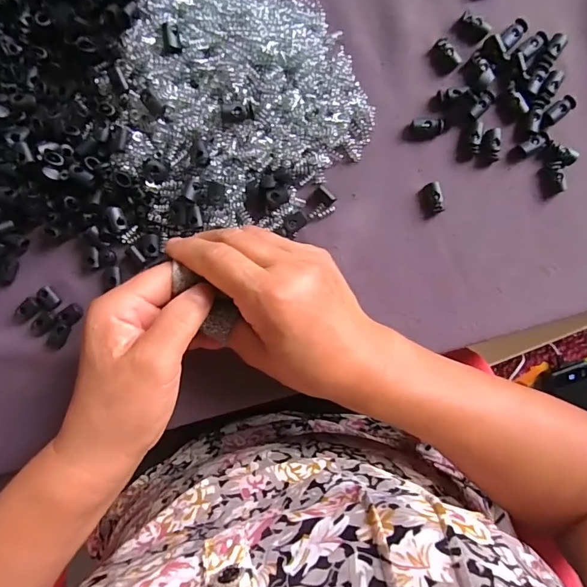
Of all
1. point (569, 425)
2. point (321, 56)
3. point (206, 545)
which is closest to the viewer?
point (206, 545)

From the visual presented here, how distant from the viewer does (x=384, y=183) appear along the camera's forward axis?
0.283m

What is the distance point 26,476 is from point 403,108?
0.320 m

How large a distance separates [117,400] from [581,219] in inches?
12.62

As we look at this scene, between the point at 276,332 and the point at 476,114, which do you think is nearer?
the point at 276,332

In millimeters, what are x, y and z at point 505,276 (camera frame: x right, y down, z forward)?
(151, -12, 287)

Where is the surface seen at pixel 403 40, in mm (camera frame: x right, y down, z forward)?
(75, -172, 282)

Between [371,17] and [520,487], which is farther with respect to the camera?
[371,17]

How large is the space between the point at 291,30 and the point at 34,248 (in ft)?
0.735

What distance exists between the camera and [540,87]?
0.276 m

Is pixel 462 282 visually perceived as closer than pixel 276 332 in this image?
No

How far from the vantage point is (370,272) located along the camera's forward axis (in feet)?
0.928

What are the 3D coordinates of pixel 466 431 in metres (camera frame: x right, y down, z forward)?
(0.107, 0.086, 0.246)

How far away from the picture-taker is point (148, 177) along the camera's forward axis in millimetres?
265

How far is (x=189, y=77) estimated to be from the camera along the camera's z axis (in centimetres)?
25.5

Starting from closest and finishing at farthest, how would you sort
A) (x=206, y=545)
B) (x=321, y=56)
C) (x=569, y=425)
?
1. (x=206, y=545)
2. (x=569, y=425)
3. (x=321, y=56)

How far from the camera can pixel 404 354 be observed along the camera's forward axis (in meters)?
0.248

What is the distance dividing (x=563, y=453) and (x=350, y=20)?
0.306 metres

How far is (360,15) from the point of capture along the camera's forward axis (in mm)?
281

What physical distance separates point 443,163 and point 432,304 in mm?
97

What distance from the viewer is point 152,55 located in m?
0.252

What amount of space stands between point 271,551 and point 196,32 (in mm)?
294

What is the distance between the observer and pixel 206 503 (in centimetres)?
25.7
